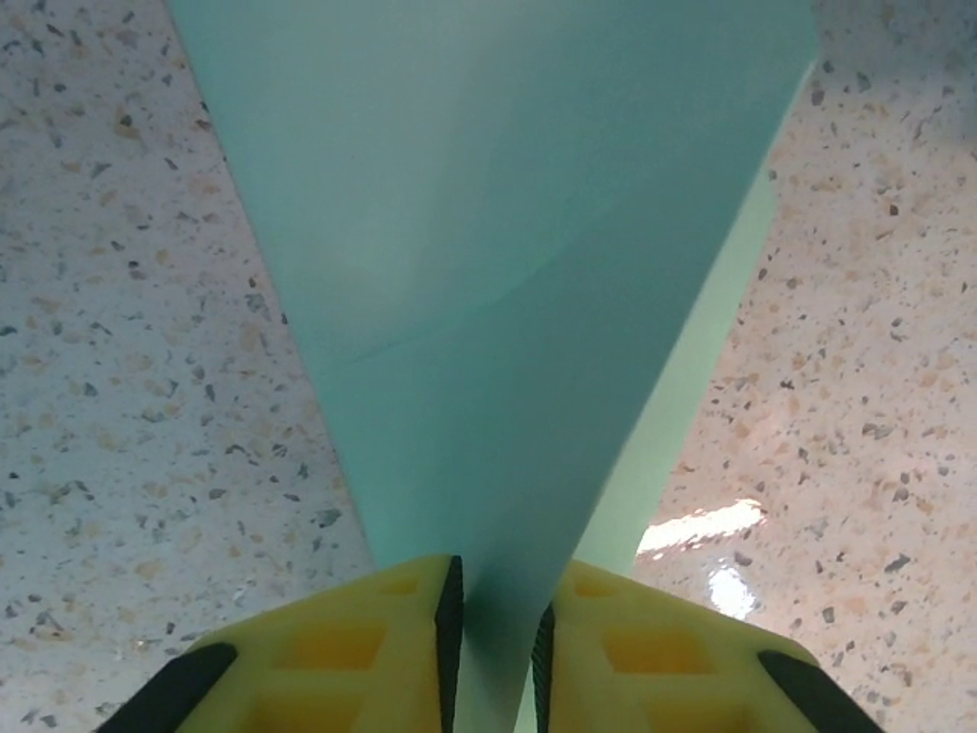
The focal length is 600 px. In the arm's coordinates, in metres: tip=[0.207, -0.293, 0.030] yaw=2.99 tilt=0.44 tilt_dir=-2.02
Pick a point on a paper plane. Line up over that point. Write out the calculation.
Paper plane: pixel (489, 275)
Spot straight below the gripper: (483, 541)
Gap right in the picture ≈ 0.001 m
Gap up in the picture ≈ 0.050 m
Picture right, in the arm's axes = (cos(yaw), sin(yaw)) = (cos(2.99), sin(2.99)) = (-0.989, 0.151)
Picture up, in the arm's axes = (-sin(yaw), cos(yaw)) = (-0.151, -0.989)
Move = gap right × picture right + gap up × picture up = 0.001 × (-0.989, 0.151) + 0.050 × (-0.151, -0.989) = (-0.009, -0.049) m
Goal = tip + move = (0.207, -0.293) + (-0.009, -0.049) = (0.198, -0.342) m
Distance to move = √((-0.009)² + (-0.049)²) = 0.050 m
Lined up already (within 0.02 m)? 0.050 ≥ 0.02, so no
